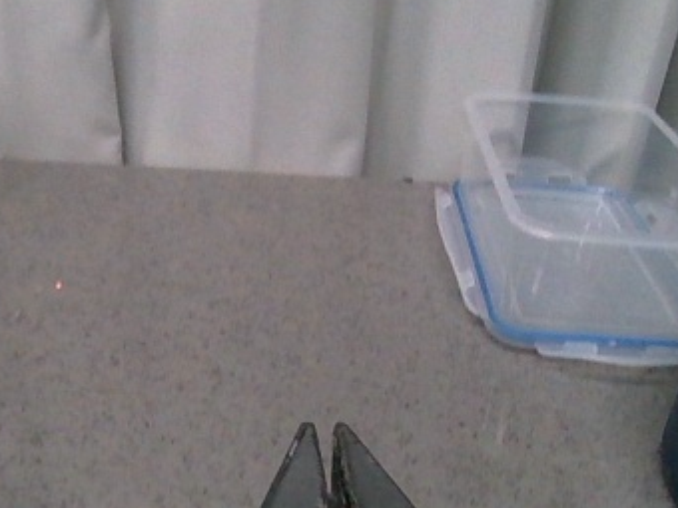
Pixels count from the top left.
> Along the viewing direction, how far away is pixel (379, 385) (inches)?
Depth: 16.6 in.
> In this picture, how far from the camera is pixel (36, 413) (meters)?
It's roughly 0.380 m from the lens.
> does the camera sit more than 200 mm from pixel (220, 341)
yes
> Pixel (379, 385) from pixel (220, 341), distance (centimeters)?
Roughly 9.3 cm.
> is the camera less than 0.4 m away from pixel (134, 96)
no
